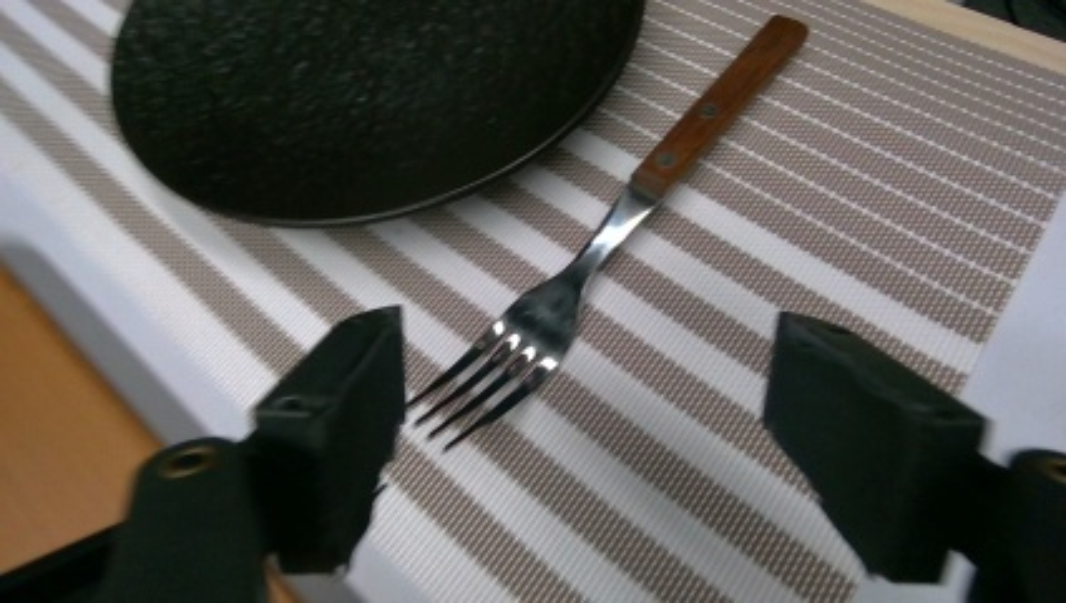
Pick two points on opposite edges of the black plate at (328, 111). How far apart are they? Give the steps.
Physical size ≈ 17.3 cm
Edge pixels: (116, 113), (587, 113)
Size in pixels = 587 - 116 = 471 px
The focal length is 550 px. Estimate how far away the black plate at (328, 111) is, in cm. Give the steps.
Distance from the camera = focal length × physical size / size in pixels = 550 × 17.3 / 471 = 20.2 cm
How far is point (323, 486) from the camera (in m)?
0.067
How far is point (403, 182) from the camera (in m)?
0.179
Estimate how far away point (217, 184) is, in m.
0.185
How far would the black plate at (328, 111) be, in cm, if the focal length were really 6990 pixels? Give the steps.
Distance from the camera = focal length × physical size / size in pixels = 6990 × 17.3 / 471 = 256.7 cm
